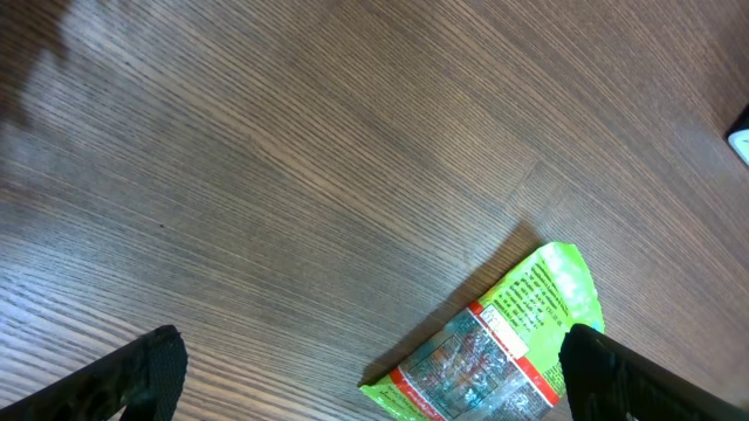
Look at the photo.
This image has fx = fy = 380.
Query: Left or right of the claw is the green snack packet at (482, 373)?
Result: Right for the green snack packet at (482, 373).
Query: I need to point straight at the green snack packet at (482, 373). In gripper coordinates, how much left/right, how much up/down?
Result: The gripper should go 3.0in to the right and 6.0in down.
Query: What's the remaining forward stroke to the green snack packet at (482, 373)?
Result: That'd be 4.9in.
